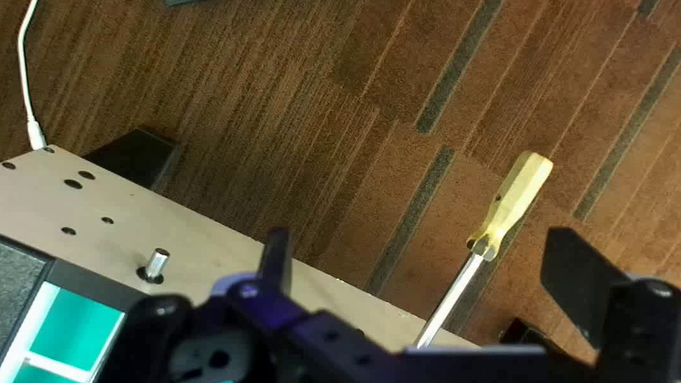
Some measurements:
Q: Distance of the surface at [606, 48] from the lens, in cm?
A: 145.7 centimeters or so.
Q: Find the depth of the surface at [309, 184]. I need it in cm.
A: 137.3 centimeters or so.
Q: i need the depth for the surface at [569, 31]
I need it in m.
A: Somewhere near 1.422 meters.
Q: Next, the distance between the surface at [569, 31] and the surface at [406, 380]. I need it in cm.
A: About 158.8 centimeters.
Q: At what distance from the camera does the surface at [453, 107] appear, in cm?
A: About 140.2 centimeters from the camera.
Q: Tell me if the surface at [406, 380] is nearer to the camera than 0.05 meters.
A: no
